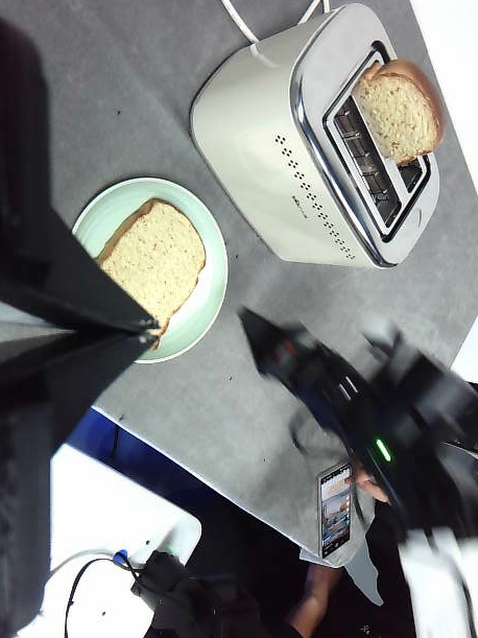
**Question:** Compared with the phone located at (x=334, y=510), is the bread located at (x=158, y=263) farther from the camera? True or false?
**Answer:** false

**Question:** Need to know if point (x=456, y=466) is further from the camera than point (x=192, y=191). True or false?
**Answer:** false

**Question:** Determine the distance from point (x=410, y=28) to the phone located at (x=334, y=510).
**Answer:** about 0.819 metres

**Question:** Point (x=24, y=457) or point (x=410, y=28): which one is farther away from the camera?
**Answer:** point (x=410, y=28)

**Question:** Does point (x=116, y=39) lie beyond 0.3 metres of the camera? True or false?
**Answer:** true

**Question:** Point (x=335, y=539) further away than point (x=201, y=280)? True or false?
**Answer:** true

